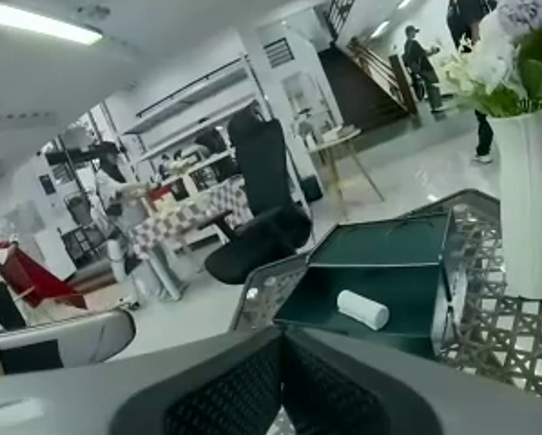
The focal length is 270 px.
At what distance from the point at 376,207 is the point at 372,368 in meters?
2.498

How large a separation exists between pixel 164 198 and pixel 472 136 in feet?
12.242

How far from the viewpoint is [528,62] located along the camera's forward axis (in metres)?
0.161

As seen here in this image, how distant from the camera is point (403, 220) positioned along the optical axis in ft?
1.578

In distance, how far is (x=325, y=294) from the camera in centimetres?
50.1

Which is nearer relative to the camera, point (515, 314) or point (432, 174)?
point (515, 314)

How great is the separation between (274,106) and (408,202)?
2210 millimetres

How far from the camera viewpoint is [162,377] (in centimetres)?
7.3

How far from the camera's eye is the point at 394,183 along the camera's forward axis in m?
2.683

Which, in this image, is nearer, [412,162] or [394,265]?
[394,265]

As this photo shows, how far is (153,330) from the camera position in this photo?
2.144m

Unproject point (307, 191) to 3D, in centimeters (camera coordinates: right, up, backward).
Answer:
(46.3, 33.6, -346.8)

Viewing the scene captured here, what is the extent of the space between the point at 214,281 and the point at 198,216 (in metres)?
0.807

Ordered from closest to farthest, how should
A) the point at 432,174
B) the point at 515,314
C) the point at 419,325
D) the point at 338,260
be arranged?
the point at 515,314 < the point at 419,325 < the point at 338,260 < the point at 432,174

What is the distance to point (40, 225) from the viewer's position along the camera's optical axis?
463.0 cm

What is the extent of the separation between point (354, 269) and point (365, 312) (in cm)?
8.1

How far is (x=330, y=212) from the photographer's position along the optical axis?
9.137ft

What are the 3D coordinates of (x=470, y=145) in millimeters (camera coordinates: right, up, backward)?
(2371, 831, -2729)

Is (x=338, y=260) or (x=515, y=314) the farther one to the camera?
(x=338, y=260)

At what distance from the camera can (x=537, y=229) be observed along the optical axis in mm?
234

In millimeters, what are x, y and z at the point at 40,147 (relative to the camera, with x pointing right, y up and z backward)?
(-4304, 1226, -4199)

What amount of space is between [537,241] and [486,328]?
12.6 centimetres

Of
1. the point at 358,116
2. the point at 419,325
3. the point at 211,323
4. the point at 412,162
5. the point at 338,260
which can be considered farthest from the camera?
the point at 358,116
